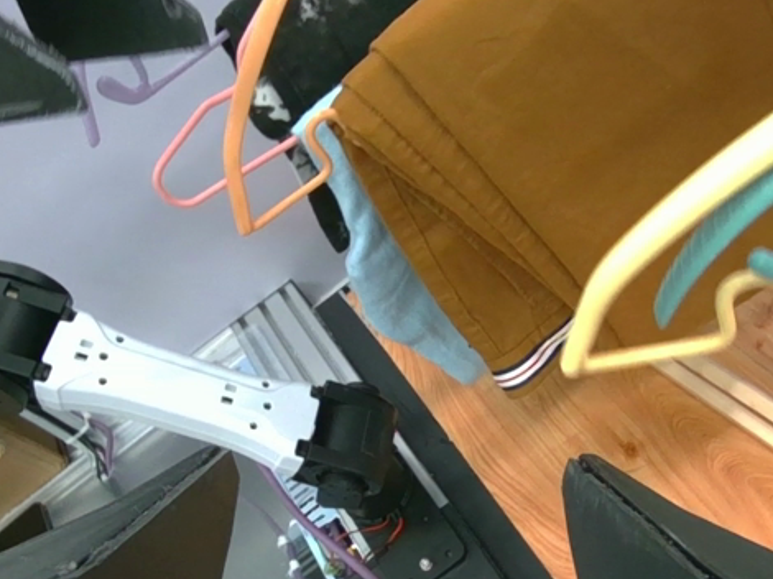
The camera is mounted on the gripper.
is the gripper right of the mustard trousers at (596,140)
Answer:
no
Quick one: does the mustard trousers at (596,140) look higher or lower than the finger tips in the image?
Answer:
The mustard trousers at (596,140) is higher in the image.
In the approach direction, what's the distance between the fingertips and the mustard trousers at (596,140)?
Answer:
0.244 meters along the approach axis.
